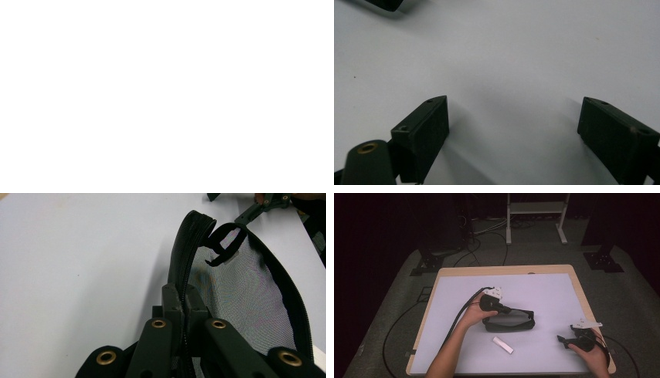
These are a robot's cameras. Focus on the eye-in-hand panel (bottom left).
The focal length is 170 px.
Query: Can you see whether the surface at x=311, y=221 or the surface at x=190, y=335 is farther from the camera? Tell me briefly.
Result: That's the surface at x=311, y=221.
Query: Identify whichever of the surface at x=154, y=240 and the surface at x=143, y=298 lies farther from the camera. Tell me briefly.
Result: The surface at x=154, y=240, I'd say.
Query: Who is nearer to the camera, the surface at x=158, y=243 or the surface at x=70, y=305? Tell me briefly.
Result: The surface at x=70, y=305 sits closer.
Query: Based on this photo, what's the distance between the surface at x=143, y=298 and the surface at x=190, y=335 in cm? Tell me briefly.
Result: About 12.1 centimeters apart.
